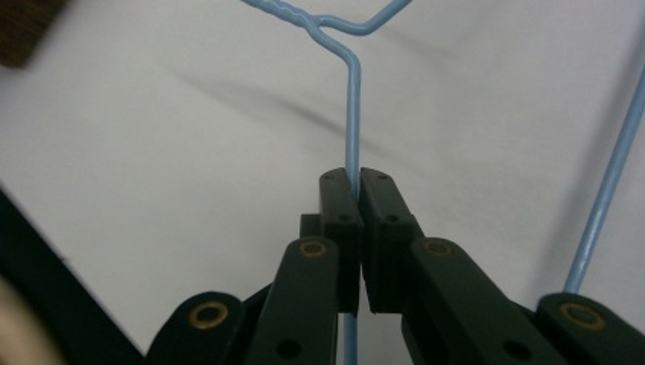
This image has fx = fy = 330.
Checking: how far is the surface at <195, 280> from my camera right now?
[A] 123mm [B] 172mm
B
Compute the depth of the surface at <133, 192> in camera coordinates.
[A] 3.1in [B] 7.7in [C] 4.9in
B
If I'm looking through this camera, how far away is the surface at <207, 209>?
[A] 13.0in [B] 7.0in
B
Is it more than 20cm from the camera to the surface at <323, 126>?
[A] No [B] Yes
A
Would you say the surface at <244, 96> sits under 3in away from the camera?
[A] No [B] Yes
A
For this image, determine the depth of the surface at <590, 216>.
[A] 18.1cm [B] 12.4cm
B
